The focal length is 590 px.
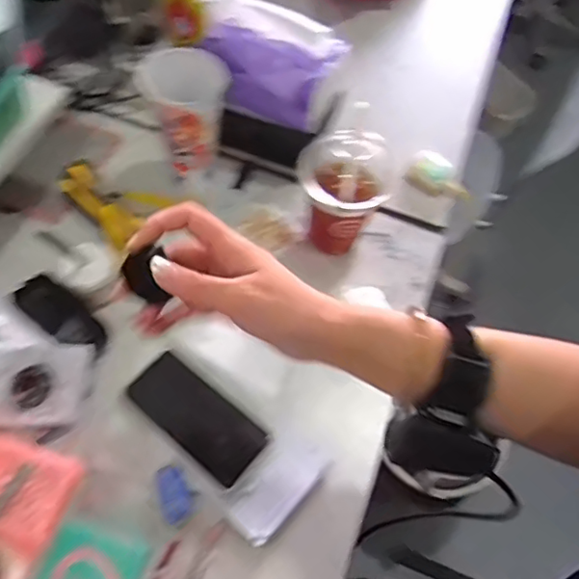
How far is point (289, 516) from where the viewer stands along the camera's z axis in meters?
0.558

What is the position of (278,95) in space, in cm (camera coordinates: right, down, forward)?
(-1.2, -22.3, 67.2)

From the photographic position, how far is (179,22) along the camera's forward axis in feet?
2.432

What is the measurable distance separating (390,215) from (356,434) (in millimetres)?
288

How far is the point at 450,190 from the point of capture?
772 millimetres

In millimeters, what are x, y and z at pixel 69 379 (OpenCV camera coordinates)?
(-200, 81, 558)

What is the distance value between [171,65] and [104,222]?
0.624ft

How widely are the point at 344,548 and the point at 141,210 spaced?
0.432 m

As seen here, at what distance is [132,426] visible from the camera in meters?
0.579

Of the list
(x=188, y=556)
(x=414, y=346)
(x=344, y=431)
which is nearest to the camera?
(x=414, y=346)

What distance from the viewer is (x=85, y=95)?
0.815 m

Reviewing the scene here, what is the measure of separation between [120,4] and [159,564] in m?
0.652

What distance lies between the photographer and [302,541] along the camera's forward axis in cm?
55.5

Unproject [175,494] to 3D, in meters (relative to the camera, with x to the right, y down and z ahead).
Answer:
(-0.103, 0.186, 0.557)

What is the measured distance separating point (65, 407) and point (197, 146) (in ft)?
1.017

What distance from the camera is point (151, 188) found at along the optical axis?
73.4 cm

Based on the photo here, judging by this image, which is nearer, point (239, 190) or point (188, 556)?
point (188, 556)

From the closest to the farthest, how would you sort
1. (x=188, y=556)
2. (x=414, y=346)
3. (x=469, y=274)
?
1. (x=414, y=346)
2. (x=188, y=556)
3. (x=469, y=274)

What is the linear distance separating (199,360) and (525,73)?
2.506 m

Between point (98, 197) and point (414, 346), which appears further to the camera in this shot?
point (98, 197)

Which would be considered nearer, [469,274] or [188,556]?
[188,556]

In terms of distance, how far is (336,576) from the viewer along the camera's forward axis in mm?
548

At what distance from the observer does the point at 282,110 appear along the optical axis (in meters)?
0.682
